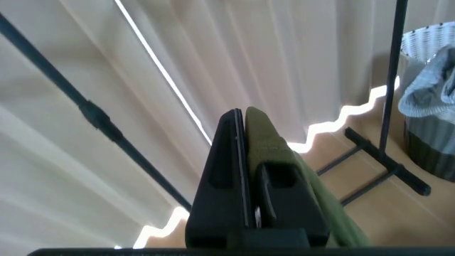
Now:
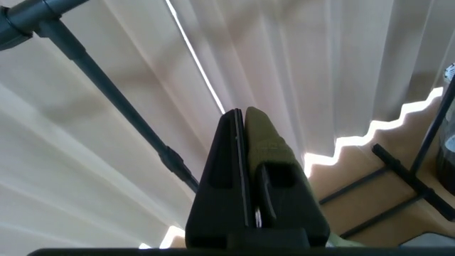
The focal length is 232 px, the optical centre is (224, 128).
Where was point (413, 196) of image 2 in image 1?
[384, 173]
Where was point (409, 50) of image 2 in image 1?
[363, 28]
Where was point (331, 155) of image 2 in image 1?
[303, 141]
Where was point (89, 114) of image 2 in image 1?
[35, 95]
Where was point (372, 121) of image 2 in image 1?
[342, 107]
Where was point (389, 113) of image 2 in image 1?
[357, 97]
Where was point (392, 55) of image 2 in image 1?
[346, 32]
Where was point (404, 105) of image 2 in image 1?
[372, 89]
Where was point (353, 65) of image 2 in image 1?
[308, 44]
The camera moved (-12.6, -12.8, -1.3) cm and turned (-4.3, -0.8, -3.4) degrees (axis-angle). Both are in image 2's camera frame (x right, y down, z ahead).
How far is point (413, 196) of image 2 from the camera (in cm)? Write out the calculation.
In image 1: (384, 173)
Lens distortion: small
With the camera's turn undone = (384, 173) rotated by (4.3, 0.8, 3.4) degrees = (384, 165)
Parallax in y = 165 - 196 = -31 px
Pixels from centre = 165 - 128 = 37 px
Depth = (focal length * move down - pixels from centre * move ahead) / parallax = (232 * (-12.8) - 37 * (-1.3)) / (-31) = (-2969.6 - (-48.1)) / (-31) = -2921.5 / (-31) = 94.2 cm
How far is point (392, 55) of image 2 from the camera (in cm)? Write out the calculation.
In image 1: (346, 32)
Lens distortion: small
With the camera's turn undone = (346, 32) rotated by (4.3, 0.8, 3.4) degrees = (361, 18)
Parallax in y = 18 - 55 = -37 px
Pixels from centre = 18 - 128 = -110 px
Depth = (focal length * move down - pixels from centre * move ahead) / parallax = (232 * (-12.8) - (-110) * (-1.3)) / (-37) = (-2969.6 - 143) / (-37) = -3112.6 / (-37) = 84.1 cm
